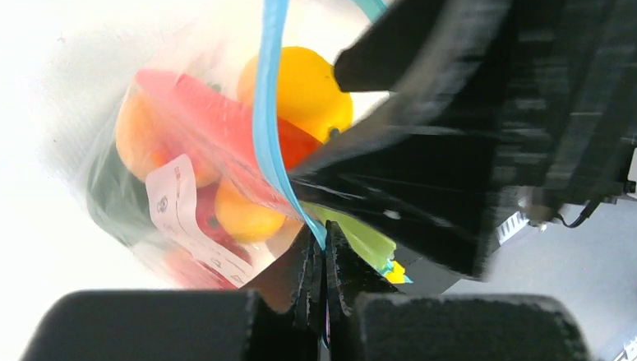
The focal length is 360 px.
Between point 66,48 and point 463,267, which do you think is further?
point 66,48

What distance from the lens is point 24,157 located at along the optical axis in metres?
0.304

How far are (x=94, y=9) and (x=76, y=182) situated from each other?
149mm

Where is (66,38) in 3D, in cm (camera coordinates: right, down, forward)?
(-21.2, -12.0, 30.4)

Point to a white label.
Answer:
[185,217]

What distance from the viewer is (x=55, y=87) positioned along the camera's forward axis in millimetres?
306

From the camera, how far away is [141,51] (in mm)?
323

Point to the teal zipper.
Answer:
[265, 107]

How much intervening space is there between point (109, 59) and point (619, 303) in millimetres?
854

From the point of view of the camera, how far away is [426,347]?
0.030 m

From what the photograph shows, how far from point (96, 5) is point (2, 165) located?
15.5cm

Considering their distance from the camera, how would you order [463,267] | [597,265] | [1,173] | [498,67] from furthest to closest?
[597,265], [1,173], [463,267], [498,67]

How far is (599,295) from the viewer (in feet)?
1.960

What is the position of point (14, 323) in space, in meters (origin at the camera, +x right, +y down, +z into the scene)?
(-0.266, 0.125, 0.315)

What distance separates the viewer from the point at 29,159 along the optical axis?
305mm

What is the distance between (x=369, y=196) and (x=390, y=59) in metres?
0.069

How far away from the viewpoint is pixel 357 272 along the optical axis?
8.9 cm

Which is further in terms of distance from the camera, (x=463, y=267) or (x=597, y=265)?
(x=597, y=265)

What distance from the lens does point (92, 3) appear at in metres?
0.307
